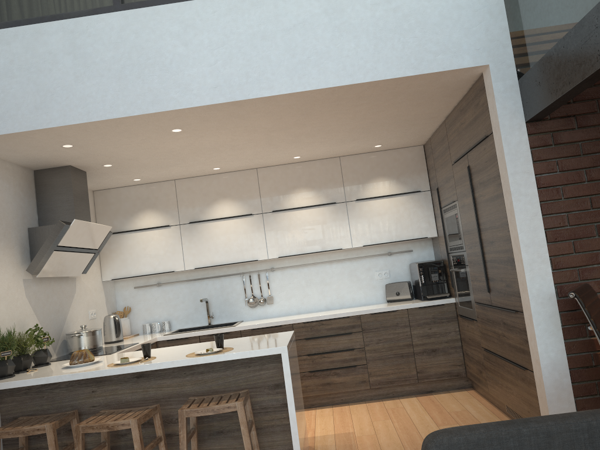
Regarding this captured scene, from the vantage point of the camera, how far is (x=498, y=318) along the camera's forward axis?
12.1 ft

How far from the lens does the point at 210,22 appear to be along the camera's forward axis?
333 centimetres

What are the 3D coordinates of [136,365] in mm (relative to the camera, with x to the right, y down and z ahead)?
(-999, 856, 3170)

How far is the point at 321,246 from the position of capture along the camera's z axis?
207 inches

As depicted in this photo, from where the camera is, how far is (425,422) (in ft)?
13.2

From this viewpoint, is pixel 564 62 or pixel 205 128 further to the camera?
pixel 205 128

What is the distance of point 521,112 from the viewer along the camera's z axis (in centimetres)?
319

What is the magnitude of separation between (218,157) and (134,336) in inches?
84.5

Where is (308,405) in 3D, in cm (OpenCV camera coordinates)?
(8, 170, 491)

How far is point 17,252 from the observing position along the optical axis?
3.90m

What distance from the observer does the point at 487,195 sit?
359cm

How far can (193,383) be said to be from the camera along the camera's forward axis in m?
3.36

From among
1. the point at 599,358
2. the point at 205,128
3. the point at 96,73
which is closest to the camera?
the point at 599,358

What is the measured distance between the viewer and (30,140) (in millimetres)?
3513

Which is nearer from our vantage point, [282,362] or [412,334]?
[282,362]

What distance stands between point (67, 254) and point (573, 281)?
3715 mm

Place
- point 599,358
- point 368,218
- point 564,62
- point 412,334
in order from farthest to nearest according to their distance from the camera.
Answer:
point 368,218 → point 412,334 → point 599,358 → point 564,62

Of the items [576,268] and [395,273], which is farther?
[395,273]

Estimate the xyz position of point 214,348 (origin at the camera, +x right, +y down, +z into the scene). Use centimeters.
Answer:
(-55, 80, 335)

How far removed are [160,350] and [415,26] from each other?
2.82 metres

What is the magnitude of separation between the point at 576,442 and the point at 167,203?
438cm

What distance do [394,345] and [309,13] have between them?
305 centimetres

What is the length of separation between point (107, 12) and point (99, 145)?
94 centimetres
